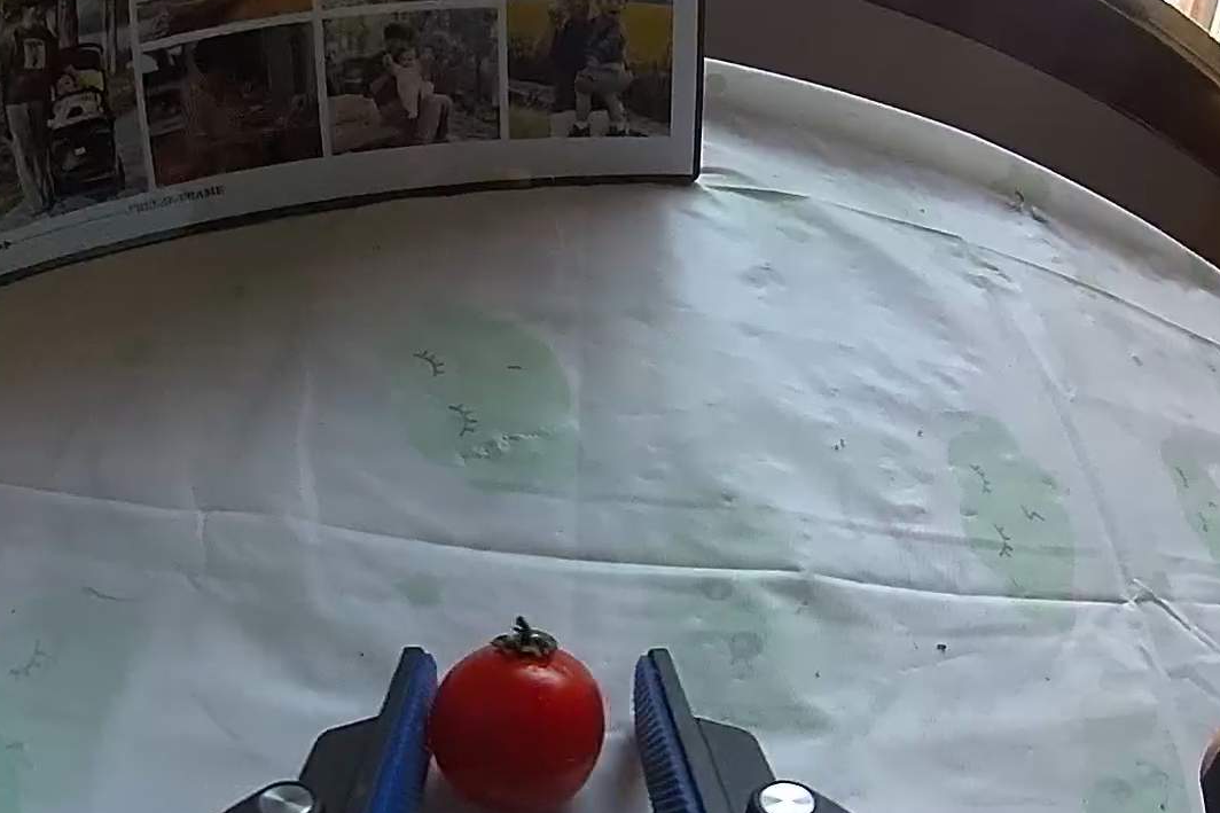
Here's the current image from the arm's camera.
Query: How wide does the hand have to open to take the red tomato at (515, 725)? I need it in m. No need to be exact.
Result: 0.03 m
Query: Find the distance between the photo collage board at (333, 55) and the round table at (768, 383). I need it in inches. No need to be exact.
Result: 7 in
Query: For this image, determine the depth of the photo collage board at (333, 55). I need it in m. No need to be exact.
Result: 0.20 m
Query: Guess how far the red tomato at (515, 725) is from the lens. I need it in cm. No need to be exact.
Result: 10 cm
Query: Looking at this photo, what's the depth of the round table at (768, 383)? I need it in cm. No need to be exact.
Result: 19 cm
